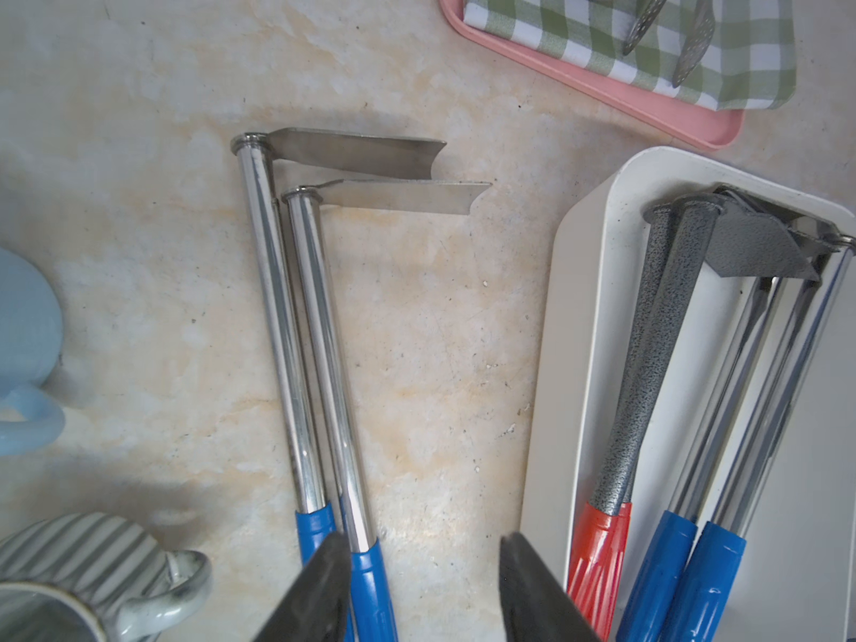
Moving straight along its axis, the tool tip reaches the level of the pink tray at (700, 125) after 323 mm.
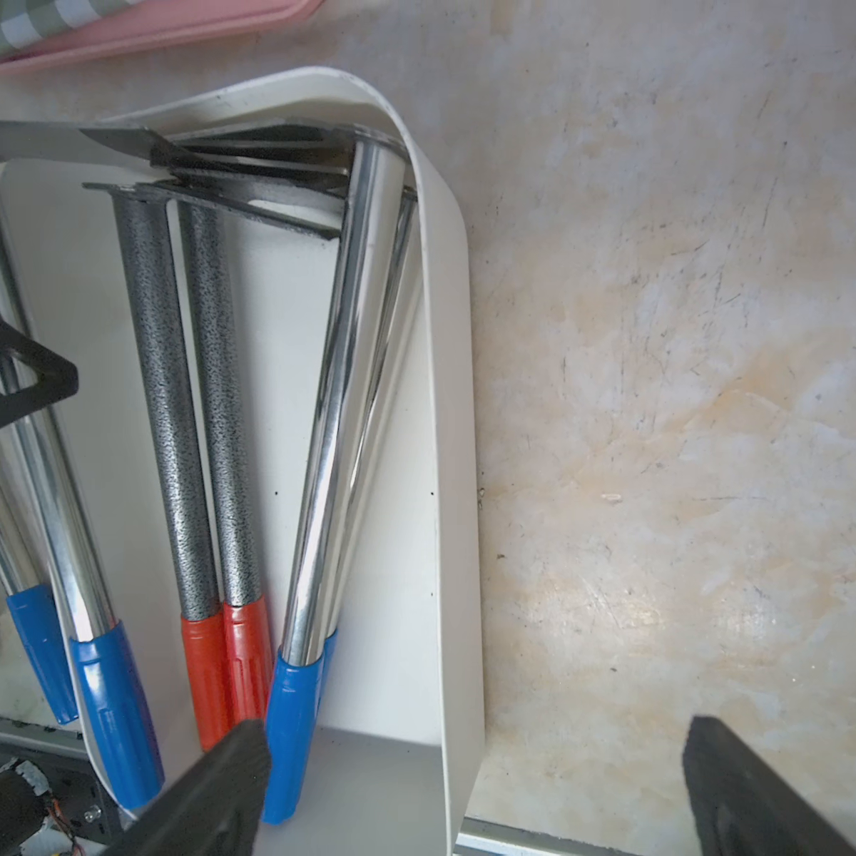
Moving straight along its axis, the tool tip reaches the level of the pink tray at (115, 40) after 304 mm.
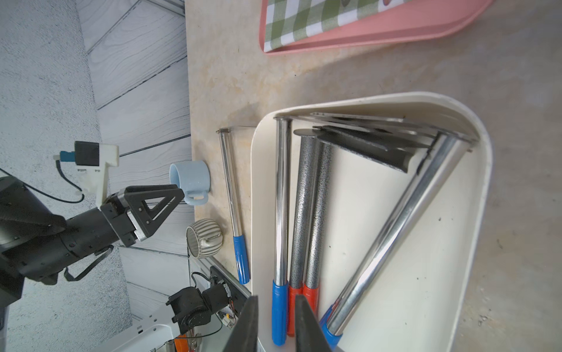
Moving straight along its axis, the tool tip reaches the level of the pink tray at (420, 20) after 180 mm.
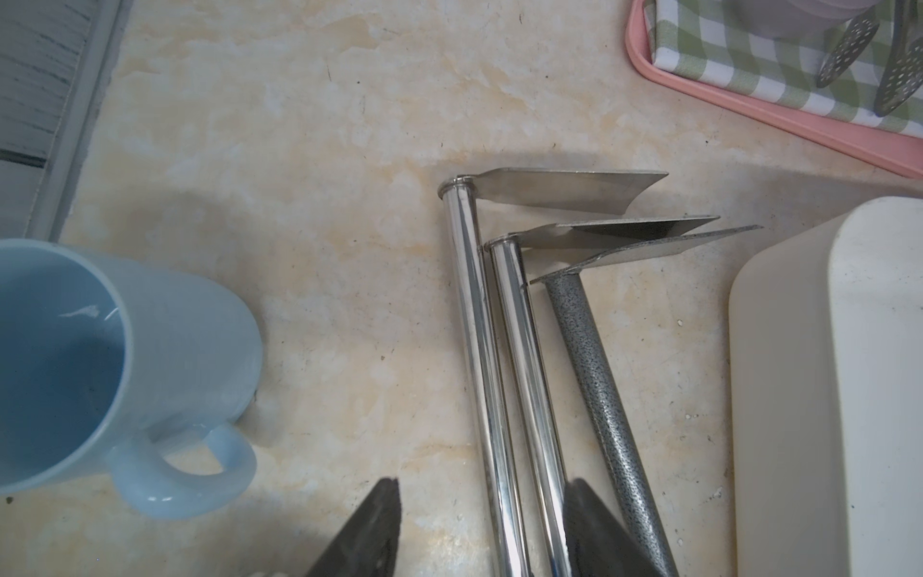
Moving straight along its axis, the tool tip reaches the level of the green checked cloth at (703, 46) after 253 mm.
